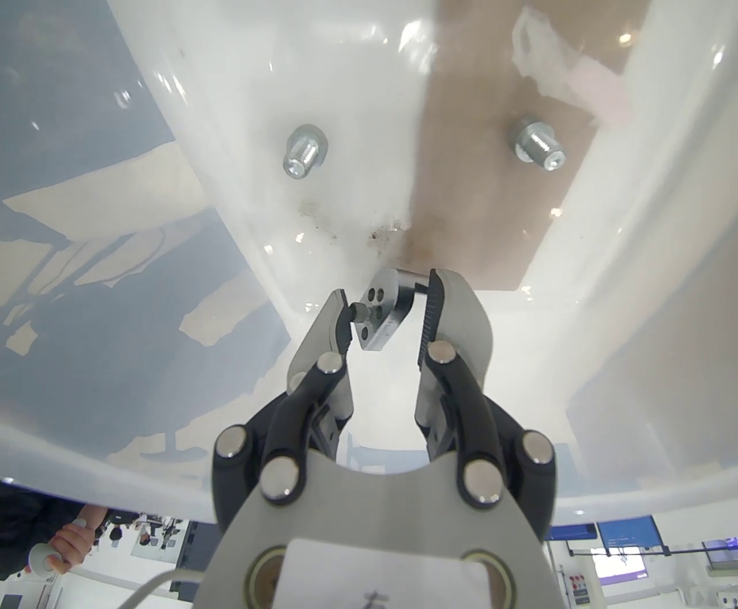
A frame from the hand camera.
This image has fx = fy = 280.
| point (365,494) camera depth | 2.2 in |
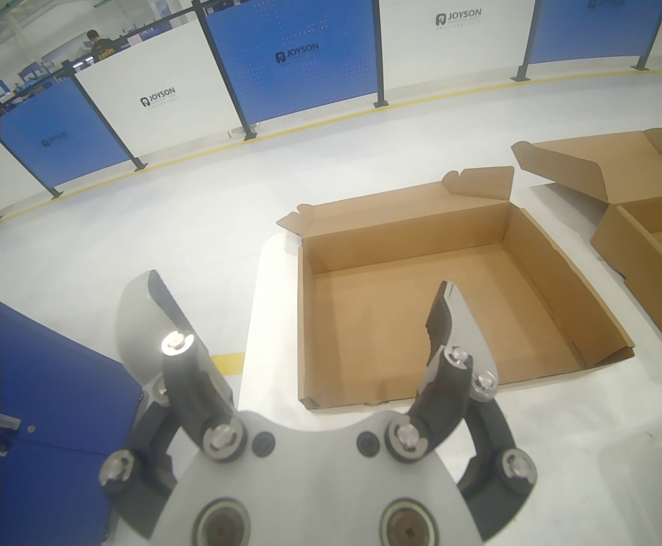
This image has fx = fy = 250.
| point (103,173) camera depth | 130.9 in |
